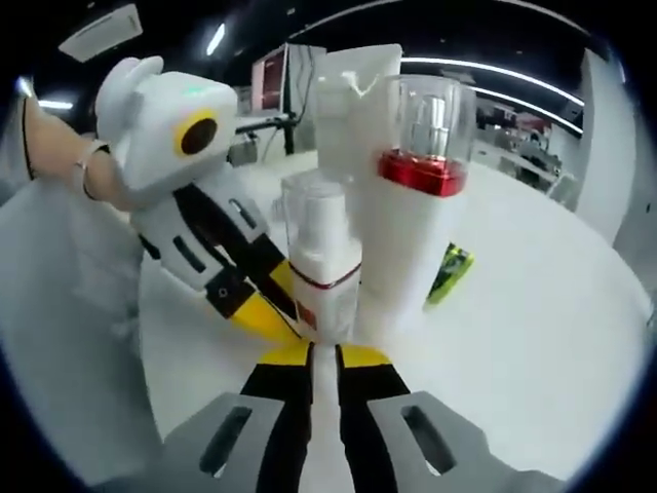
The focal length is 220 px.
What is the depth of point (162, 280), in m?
0.200
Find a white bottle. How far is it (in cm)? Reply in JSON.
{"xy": [324, 251], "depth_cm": 8.4}
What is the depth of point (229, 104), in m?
0.089
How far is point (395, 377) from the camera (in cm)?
6.9
